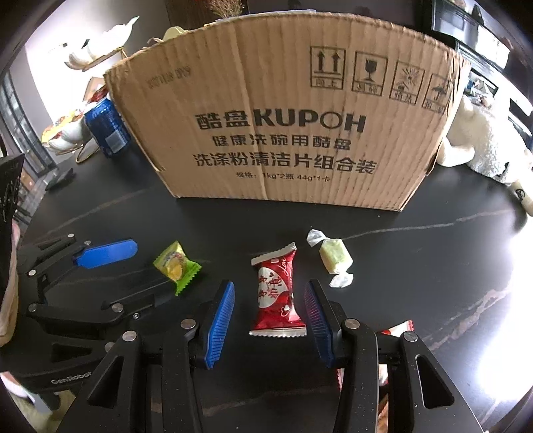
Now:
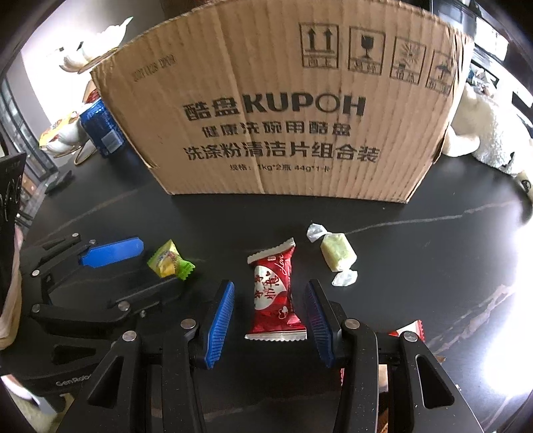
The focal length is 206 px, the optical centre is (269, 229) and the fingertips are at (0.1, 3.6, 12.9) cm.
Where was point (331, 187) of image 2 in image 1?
[330, 195]
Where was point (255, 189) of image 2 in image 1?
[259, 195]
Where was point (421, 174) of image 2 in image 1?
[415, 185]
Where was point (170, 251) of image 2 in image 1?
[177, 252]
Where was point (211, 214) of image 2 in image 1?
[215, 217]
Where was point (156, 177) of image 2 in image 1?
[163, 179]
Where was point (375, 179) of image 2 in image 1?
[371, 189]
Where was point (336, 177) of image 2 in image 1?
[335, 186]
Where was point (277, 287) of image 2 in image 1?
[280, 287]
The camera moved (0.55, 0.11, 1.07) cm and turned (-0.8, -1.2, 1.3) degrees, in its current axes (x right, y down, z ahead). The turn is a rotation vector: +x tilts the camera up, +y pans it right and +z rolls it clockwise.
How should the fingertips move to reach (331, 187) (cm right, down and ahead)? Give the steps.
Same point in image 1: (330, 195)
Lens distortion: small
Corrected for the turn = (330, 195) rotated by (0.8, 1.2, -1.3) degrees = (334, 190)
Parallax in x = 334 − 331 = 3 px, too small to triangulate
Estimated depth ≈ 15.0 cm
Right of the camera ≈ 4.7 cm
Down from the camera ≈ -3.2 cm
From the fingertips = (right, down, depth) − fingertips = (4.7, -3.2, 15.0) − (0.1, 3.6, 12.9) = (4.6, -6.8, 2.1) cm
Between the fingers? no
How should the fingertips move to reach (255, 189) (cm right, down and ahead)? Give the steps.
Same point in image 1: (259, 195)
Lens distortion: small
Corrected for the turn = (259, 195) rotated by (0.8, 1.2, -1.3) degrees = (262, 192)
Parallax in x = 262 − 255 = 7 px, too small to triangulate
Estimated depth ≈ 16.8 cm
Right of the camera = (x − centre x) × depth ÷ focal length = (255 − 269) × 16.8 ÷ 206 = -1.1 cm
Down from the camera = (y − centre y) × depth ÷ focal length = (189 − 229) × 16.8 ÷ 206 = -3.3 cm
From the fingertips = (right, down, depth) − fingertips = (-1.1, -3.3, 16.8) − (0.1, 3.6, 12.9) = (-1.2, -6.9, 3.9) cm
Between the fingers? no
